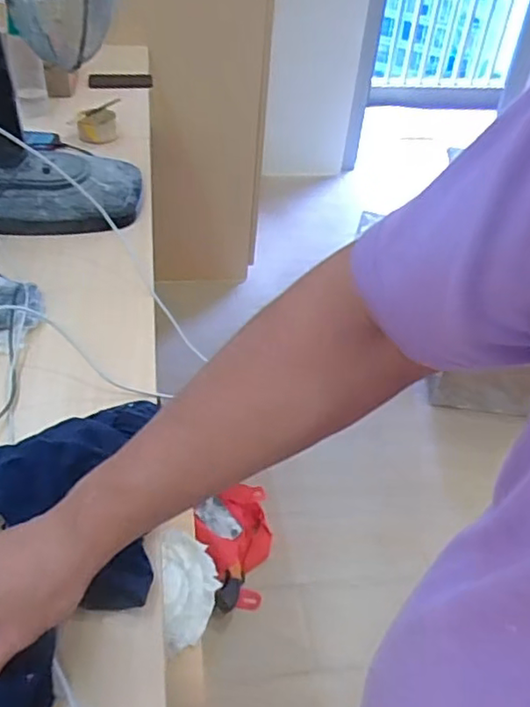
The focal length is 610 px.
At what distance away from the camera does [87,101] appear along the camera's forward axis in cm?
139.4

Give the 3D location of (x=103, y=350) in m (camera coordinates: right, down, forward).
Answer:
(-0.210, -0.004, 0.786)

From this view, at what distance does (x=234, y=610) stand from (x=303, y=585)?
0.575ft

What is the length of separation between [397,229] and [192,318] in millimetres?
1769

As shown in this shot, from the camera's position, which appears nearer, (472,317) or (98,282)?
(472,317)

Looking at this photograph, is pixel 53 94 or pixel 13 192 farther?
pixel 53 94

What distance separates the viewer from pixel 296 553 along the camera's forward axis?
1.46 metres

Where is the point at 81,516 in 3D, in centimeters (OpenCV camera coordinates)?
(-11.8, 10.4, 38.6)

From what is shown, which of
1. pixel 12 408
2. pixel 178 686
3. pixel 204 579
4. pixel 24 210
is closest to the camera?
pixel 12 408

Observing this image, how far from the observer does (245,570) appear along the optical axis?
141.1cm

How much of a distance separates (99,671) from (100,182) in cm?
76.4

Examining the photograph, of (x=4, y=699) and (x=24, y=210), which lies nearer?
(x=4, y=699)

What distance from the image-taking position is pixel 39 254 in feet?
2.93

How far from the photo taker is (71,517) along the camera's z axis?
1.270 feet

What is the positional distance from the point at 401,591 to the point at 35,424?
1.10 meters

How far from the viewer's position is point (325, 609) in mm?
1409

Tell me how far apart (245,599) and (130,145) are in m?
1.01

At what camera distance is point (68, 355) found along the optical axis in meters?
0.74

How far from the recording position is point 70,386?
27.61 inches

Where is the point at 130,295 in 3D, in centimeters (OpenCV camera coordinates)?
(-19.0, -8.2, 85.1)

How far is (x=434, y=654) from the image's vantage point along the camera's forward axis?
284mm

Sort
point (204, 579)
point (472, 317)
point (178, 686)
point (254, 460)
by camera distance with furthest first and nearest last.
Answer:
point (204, 579) > point (178, 686) > point (254, 460) > point (472, 317)

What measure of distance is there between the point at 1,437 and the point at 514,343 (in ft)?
1.75
